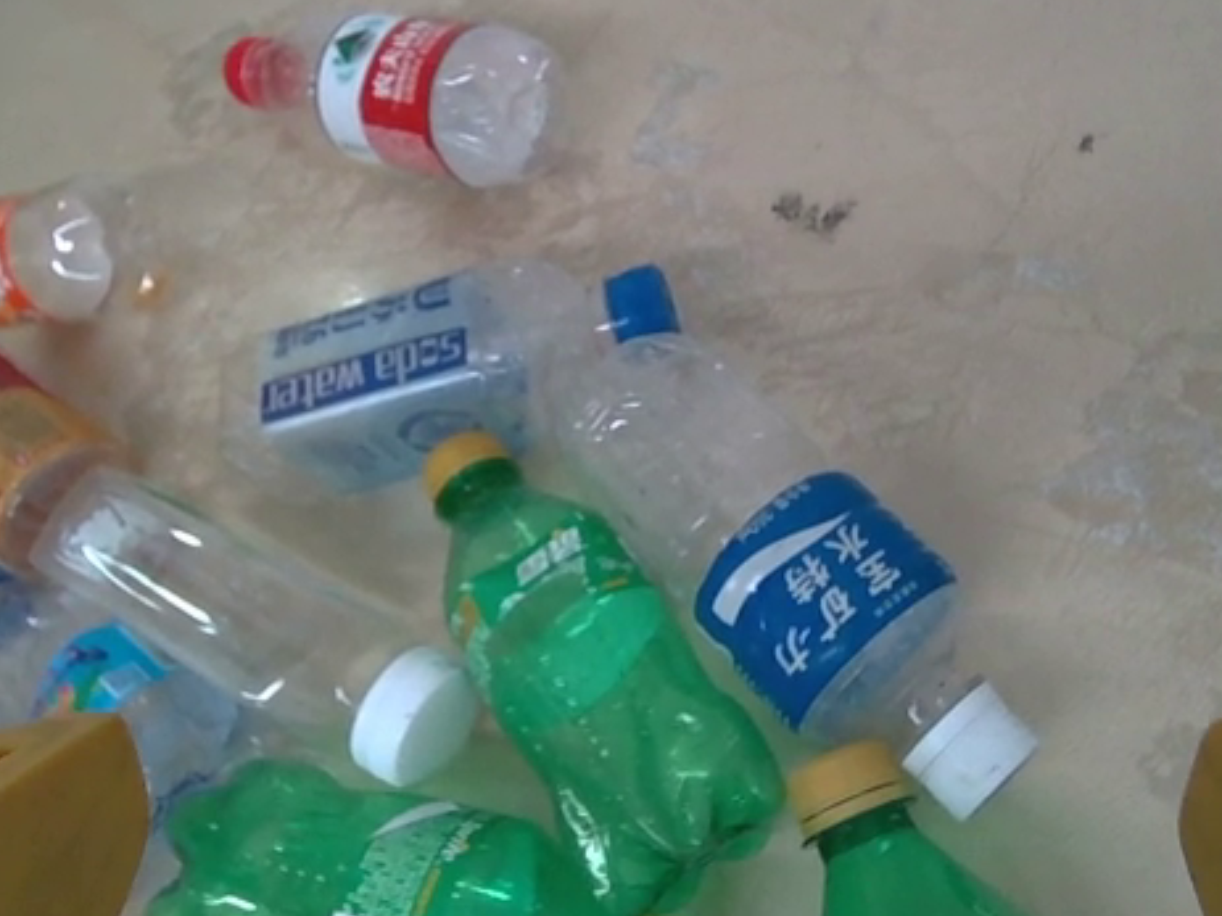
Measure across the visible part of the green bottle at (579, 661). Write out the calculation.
Real size: about 5.7 cm
Edge pixels: (494, 709), (671, 610)
Size in pixels = sqrt((671 - 494)^2 + (709 - 610)^2) = 203 px
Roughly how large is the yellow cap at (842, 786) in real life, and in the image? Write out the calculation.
Real size: about 3.0 cm
Edge pixels: (792, 808), (899, 762)
Size in pixels = sqrt((899 - 792)^2 + (808 - 762)^2) = 116 px
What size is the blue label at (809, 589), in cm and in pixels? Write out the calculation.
Real size: about 5.8 cm
Edge pixels: (734, 659), (892, 514)
Size in pixels = sqrt((892 - 734)^2 + (659 - 514)^2) = 214 px
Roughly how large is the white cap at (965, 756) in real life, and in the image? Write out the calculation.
Real size: about 2.8 cm
Edge pixels: (932, 791), (1010, 712)
Size in pixels = sqrt((1010 - 932)^2 + (791 - 712)^2) = 111 px
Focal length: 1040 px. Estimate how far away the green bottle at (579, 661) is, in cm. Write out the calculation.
Distance from the camera = focal length * real size / size in pixels = 1040 * 5.7 / 203 = 29.2 cm
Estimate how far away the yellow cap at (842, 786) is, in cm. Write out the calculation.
Distance from the camera = focal length * real size / size in pixels = 1040 * 3.0 / 116 = 26.9 cm
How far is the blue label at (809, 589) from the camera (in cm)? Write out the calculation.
Distance from the camera = focal length * real size / size in pixels = 1040 * 5.8 / 214 = 28.2 cm
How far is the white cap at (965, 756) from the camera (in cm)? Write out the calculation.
Distance from the camera = focal length * real size / size in pixels = 1040 * 2.8 / 111 = 26.2 cm
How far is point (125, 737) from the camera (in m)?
0.094
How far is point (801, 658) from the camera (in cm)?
26.5
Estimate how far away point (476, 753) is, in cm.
34.0
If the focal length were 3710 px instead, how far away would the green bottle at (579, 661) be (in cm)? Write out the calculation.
Distance from the camera = focal length * real size / size in pixels = 3710 * 5.7 / 203 = 104.2 cm
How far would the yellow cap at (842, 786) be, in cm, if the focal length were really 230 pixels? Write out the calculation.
Distance from the camera = focal length * real size / size in pixels = 230 * 3.0 / 116 = 5.9 cm
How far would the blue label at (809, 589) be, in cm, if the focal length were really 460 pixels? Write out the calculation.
Distance from the camera = focal length * real size / size in pixels = 460 * 5.8 / 214 = 12.5 cm
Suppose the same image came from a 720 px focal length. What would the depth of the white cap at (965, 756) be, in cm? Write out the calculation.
Distance from the camera = focal length * real size / size in pixels = 720 * 2.8 / 111 = 18.2 cm
